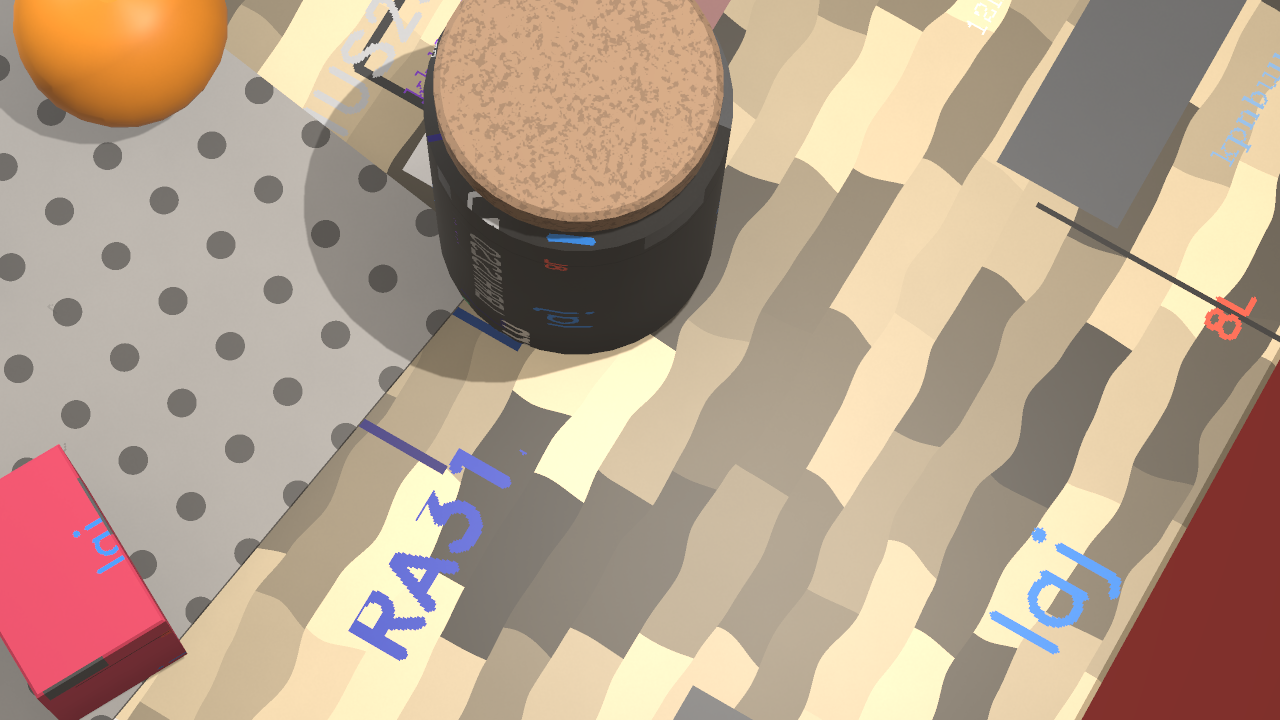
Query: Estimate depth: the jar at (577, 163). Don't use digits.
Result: Ninety-seven centimetres
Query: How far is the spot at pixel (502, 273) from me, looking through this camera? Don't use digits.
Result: One hundred four centimetres
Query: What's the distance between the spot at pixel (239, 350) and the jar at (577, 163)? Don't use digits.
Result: Eighteen centimetres
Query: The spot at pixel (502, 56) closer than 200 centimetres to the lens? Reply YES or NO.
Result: YES
